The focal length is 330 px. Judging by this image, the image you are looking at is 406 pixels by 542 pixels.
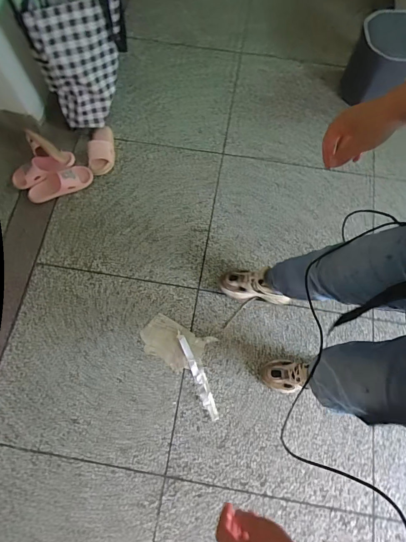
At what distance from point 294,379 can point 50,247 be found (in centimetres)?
98.6

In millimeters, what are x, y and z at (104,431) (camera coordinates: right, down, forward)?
(-314, 509, 1044)

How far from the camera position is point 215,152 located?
137.1cm

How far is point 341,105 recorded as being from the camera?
142.5cm

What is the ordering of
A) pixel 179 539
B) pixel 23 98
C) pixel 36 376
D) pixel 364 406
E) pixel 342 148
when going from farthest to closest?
pixel 23 98
pixel 36 376
pixel 179 539
pixel 364 406
pixel 342 148

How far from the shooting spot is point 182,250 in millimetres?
1244

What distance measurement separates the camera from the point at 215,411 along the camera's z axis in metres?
1.062

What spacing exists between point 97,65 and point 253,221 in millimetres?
799

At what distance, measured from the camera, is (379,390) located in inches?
20.68

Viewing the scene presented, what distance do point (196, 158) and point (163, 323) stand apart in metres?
0.683

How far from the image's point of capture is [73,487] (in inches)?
39.15

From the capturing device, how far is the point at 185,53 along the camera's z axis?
1.517 meters

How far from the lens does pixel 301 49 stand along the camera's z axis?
4.901 feet

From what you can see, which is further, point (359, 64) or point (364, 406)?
point (359, 64)

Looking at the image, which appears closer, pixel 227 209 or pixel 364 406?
pixel 364 406

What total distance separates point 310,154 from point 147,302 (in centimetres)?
89.1

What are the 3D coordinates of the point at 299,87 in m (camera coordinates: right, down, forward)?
(0.434, -0.822, 1.476)

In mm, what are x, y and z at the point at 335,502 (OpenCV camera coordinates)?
(403, 703, 1003)

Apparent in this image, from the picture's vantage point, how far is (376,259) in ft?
1.897

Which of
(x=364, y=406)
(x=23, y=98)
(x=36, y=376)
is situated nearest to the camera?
(x=364, y=406)

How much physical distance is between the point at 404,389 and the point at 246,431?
682mm

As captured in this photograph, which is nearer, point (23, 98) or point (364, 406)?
point (364, 406)

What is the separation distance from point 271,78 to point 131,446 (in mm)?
1566
